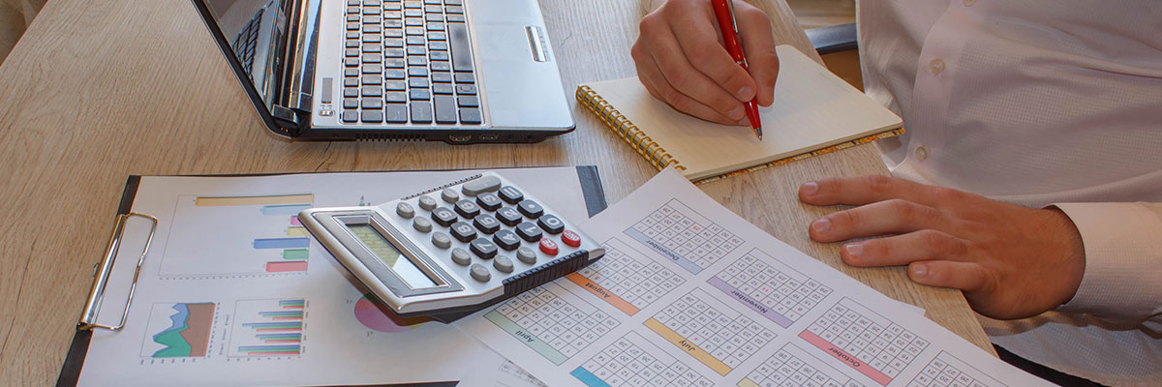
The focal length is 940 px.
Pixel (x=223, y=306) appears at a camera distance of 520 mm.
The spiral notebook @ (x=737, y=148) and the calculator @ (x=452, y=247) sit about 243 mm from each other.
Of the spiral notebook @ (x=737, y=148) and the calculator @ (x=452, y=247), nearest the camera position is the calculator.
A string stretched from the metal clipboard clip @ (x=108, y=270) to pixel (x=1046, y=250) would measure 614 mm.
